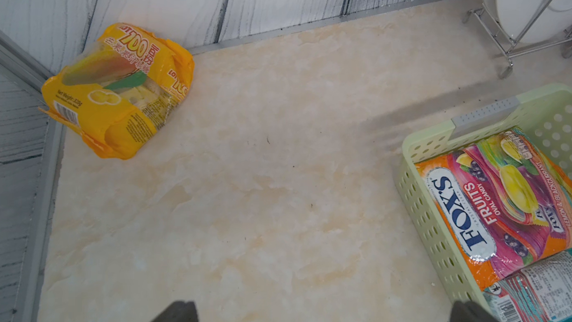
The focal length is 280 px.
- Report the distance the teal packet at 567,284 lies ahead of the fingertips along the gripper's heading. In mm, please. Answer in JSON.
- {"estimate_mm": 123}
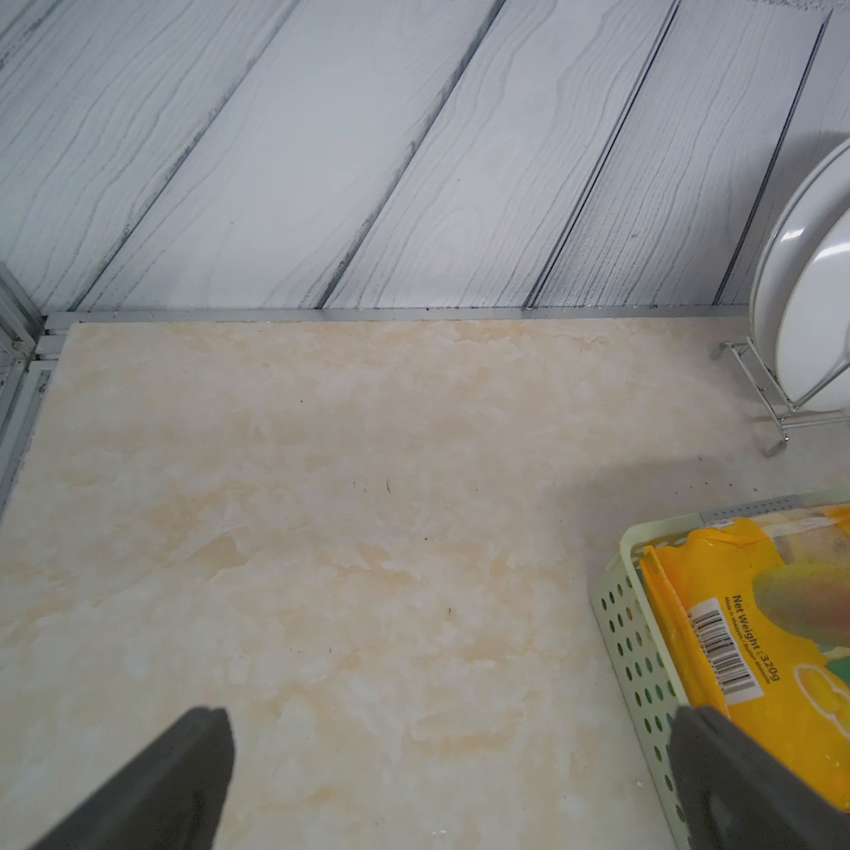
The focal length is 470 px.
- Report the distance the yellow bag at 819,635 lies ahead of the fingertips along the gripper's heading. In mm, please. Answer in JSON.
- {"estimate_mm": 119}
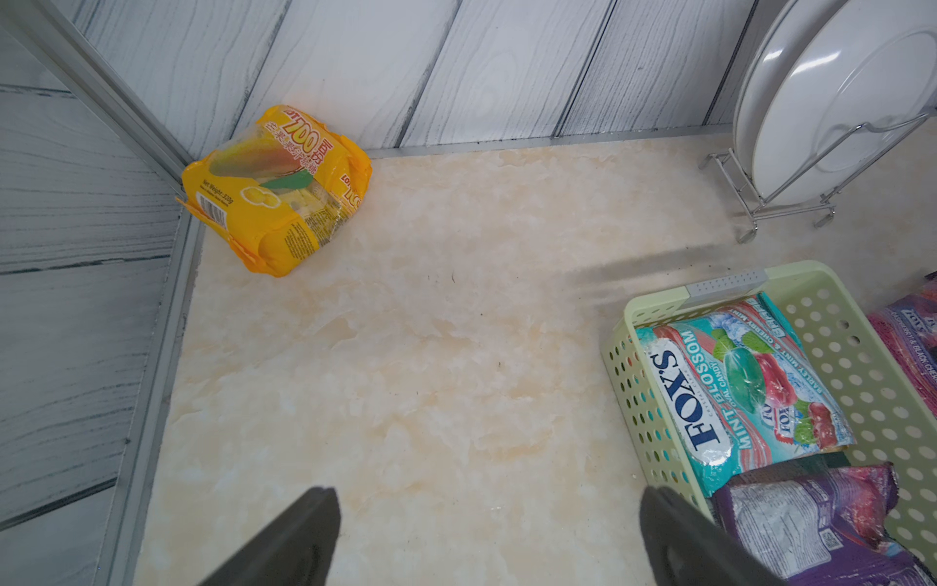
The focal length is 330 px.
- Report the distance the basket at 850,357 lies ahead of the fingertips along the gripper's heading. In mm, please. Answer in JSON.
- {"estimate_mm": 178}
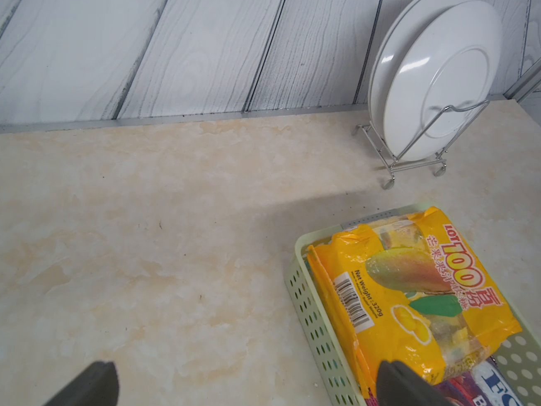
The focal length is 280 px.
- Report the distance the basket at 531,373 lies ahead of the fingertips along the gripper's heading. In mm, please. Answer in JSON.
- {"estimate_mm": 115}
